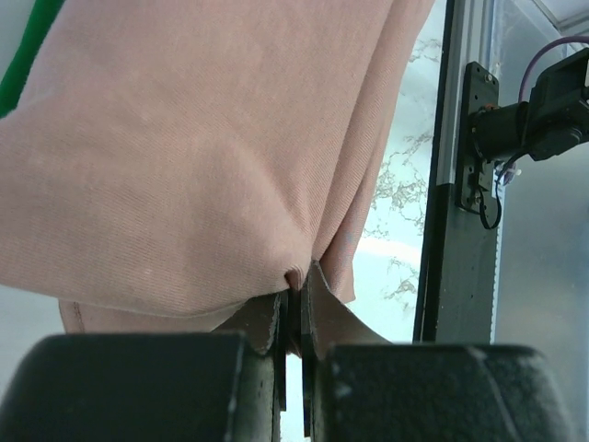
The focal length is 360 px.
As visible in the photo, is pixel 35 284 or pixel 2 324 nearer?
pixel 35 284

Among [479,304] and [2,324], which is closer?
[2,324]

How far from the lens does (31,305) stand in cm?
21.1

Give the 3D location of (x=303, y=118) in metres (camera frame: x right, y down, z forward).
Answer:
(0.001, -0.039, 0.135)

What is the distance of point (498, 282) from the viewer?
49.7 cm

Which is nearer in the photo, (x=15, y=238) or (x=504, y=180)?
(x=15, y=238)

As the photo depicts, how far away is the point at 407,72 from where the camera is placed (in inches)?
16.25

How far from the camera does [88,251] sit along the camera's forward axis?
9.0 cm

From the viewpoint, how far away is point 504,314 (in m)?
0.505

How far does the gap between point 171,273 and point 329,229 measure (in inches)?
2.56

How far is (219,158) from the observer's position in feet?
0.366

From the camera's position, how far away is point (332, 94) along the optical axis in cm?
14.1

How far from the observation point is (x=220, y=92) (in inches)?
4.66

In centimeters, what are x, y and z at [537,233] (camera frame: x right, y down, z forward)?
(37.8, 1.8, 57.0)

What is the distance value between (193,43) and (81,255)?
0.240ft

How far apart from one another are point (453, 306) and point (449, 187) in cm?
14.6

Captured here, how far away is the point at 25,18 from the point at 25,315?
0.582 ft

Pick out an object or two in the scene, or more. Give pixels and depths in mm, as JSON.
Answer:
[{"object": "cloth", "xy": [212, 157], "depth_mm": 111}]
